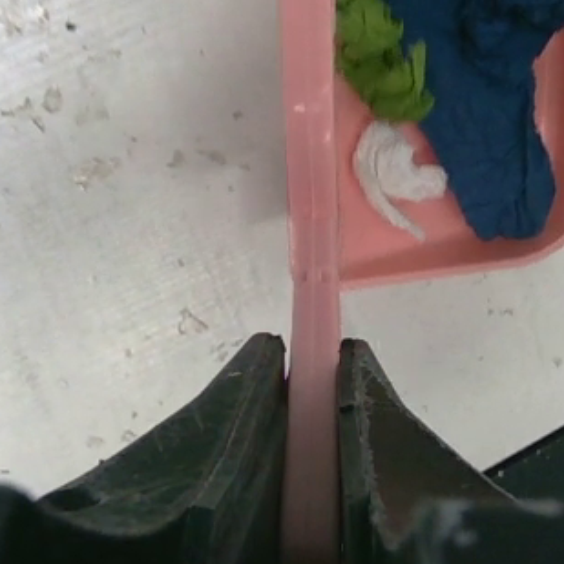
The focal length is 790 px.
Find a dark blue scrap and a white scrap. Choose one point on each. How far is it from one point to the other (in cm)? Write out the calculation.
Dark blue scrap: at (486, 70), depth ≈ 30.6 cm
White scrap: at (396, 170), depth ≈ 31.4 cm
Difference across the image ≈ 5.1 cm
Depth difference = 31.4 - 30.6 = 0.8 cm
Straight-line distance = √(difference across the image² + depth difference²) = √(5.1² + 0.8²) = 5.2 cm
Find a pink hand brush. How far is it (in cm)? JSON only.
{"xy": [309, 145], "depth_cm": 15.0}
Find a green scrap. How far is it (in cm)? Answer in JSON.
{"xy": [382, 52], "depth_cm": 28.8}
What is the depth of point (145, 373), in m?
0.355
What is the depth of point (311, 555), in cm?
10.8
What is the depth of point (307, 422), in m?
0.118
